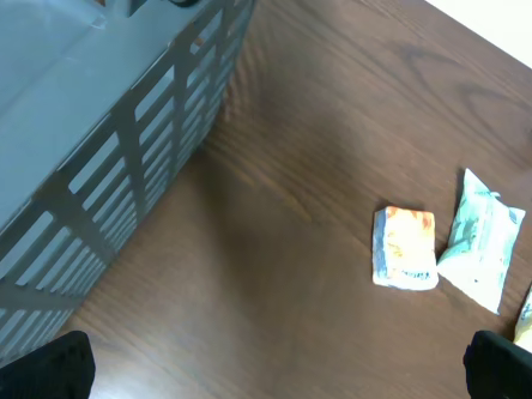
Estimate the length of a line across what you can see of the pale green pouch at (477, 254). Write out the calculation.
Actual size ≈ 11.0 cm
Endpoints: (466, 294), (496, 193)
Apparent size = √((496 - 466)² + (294 - 193)²) = 105 px
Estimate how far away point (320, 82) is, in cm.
42.7
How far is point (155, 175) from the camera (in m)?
0.246
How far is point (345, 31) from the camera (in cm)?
45.6
